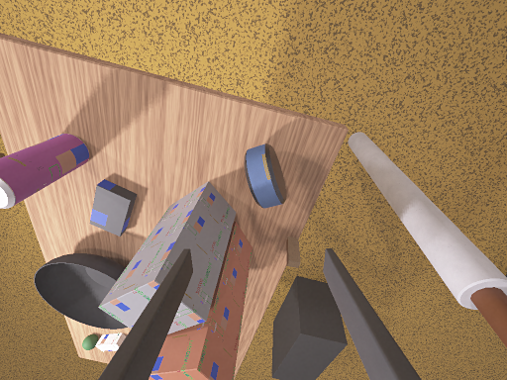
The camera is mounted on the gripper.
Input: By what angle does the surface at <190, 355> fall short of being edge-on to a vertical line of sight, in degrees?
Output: 0 deg
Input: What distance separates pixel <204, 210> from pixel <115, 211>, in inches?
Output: 7.4 inches
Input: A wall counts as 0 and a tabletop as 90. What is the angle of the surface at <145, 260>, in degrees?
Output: 0 deg
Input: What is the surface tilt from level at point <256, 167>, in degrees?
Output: 44 deg
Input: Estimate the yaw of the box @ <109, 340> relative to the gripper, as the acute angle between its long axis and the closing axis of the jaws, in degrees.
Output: 19 deg
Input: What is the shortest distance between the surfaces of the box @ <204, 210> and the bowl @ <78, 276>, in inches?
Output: 6.3 inches
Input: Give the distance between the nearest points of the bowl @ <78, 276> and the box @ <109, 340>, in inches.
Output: 6.1 inches
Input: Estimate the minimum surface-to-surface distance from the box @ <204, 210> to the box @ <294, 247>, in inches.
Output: 4.1 inches
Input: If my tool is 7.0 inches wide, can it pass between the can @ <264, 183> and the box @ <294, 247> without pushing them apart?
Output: no
